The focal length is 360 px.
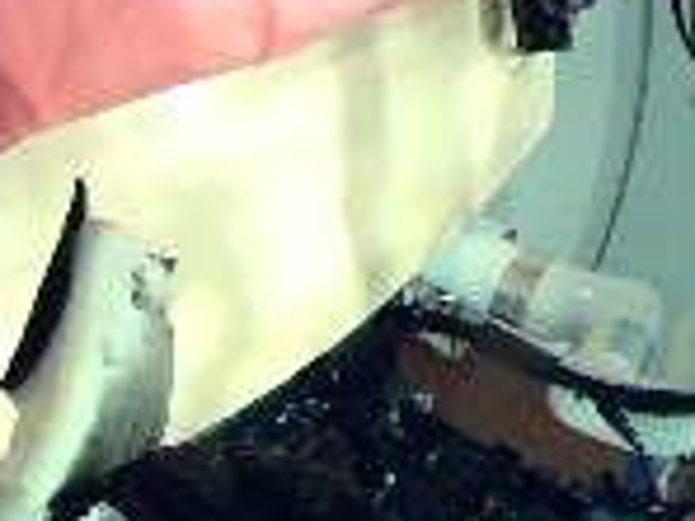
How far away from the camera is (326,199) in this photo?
266mm

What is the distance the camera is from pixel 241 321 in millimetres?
274

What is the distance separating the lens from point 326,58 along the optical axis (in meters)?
0.201

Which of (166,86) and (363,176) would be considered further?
(363,176)

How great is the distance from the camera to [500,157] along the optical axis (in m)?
0.479

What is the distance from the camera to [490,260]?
0.454 m

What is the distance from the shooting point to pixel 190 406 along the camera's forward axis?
0.293m

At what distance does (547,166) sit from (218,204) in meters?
1.265

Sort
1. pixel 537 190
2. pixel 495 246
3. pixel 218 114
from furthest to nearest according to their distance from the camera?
pixel 537 190 > pixel 495 246 > pixel 218 114

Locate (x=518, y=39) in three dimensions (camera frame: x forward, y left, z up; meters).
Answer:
(0.332, -0.205, 0.216)

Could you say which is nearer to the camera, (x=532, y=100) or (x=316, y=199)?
(x=316, y=199)

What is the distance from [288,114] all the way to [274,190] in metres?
0.050

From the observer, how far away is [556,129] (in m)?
1.060

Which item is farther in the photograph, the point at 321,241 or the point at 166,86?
the point at 321,241

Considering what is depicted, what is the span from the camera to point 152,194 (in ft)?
0.564

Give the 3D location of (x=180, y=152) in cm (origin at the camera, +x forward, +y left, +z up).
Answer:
(16.9, 8.7, 5.2)

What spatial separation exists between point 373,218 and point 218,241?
0.147 m

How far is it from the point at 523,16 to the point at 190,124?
36.0cm

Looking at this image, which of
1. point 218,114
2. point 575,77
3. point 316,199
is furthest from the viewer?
point 575,77

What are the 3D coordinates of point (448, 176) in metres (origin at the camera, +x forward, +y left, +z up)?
(0.386, -0.111, 0.084)

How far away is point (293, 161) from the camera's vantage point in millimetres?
226

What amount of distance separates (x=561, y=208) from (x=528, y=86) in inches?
36.66

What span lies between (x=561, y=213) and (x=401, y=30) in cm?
126.5
